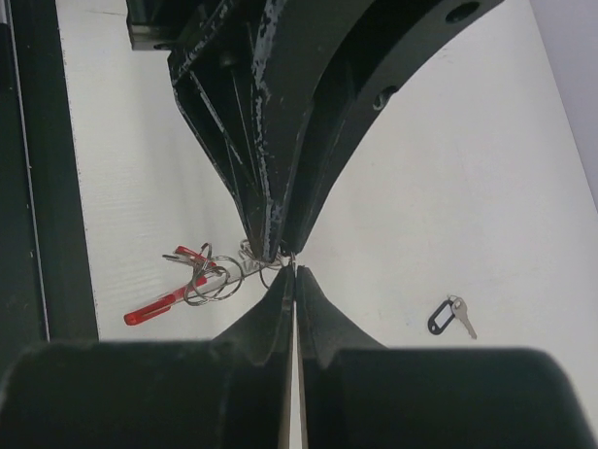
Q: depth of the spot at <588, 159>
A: 0.586 m.
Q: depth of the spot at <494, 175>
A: 0.516 m.
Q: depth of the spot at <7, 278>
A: 0.291 m.
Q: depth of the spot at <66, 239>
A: 0.313 m.
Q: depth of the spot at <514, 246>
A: 0.500 m.
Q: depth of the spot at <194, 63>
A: 0.124 m.
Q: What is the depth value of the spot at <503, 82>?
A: 0.565 m.
